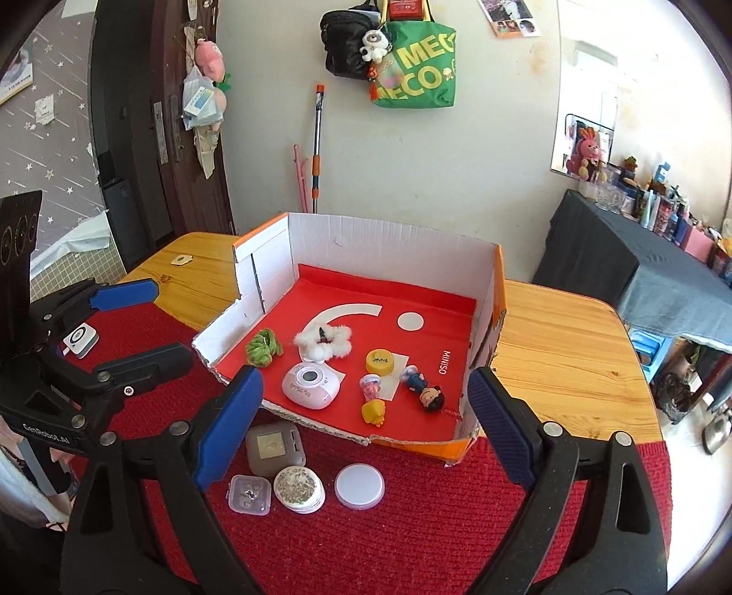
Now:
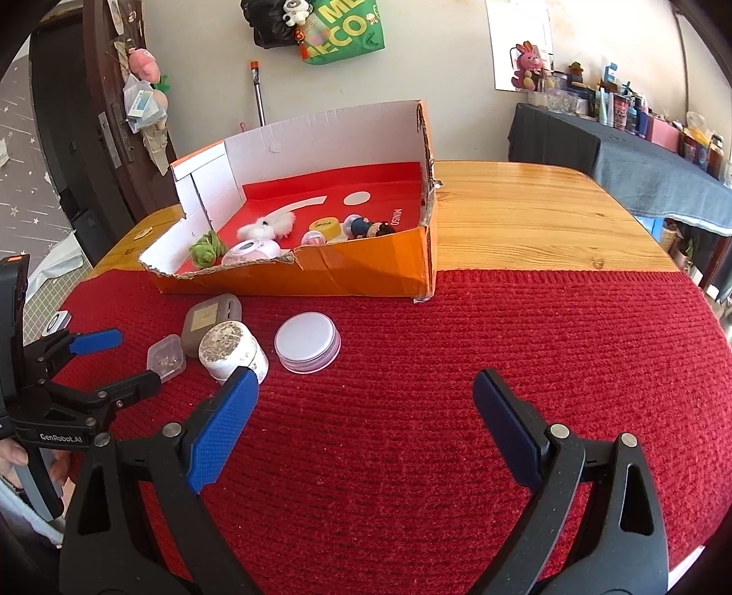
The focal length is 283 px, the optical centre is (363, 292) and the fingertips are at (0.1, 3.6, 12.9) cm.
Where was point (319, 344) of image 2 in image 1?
[370, 496]
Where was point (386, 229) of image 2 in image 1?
[438, 400]
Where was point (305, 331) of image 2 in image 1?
[360, 481]
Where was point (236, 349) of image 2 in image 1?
[311, 498]
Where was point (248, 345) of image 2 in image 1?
[318, 492]
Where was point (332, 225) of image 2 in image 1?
[389, 364]
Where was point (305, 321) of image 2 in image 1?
[361, 471]
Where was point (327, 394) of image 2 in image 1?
[370, 529]
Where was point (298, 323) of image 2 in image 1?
[354, 472]
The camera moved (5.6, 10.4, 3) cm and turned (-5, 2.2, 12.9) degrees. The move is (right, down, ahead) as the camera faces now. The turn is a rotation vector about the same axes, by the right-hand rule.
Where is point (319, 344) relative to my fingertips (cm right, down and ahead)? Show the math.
In image 1: (370, 496)
Lens distortion: too large to triangulate
Estimated depth ≈ 15.5 cm
Right of the camera = (x - centre x) · depth / focal length = (319 - 363) · 15.5 / 283 = -2.4 cm
Down from the camera = (y - centre y) · depth / focal length = (344 - 292) · 15.5 / 283 = 2.8 cm
Offset = (right, down, depth) - fingertips = (-2.4, 2.8, 15.5) - (0.1, 3.6, 12.9) = (-2.5, -0.8, 2.6) cm
Would the fingertips close on that exact spot? no
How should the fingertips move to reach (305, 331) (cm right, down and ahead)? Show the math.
In image 1: (360, 481)
Lens distortion: too large to triangulate
Estimated depth ≈ 16.4 cm
Right of the camera = (x - centre x) · depth / focal length = (305 - 363) · 16.4 / 283 = -3.4 cm
Down from the camera = (y - centre y) · depth / focal length = (331 - 292) · 16.4 / 283 = 2.3 cm
Offset = (right, down, depth) - fingertips = (-3.4, 2.3, 16.4) - (0.1, 3.6, 12.9) = (-3.5, -1.3, 3.5) cm
Would the fingertips close on that exact spot? no
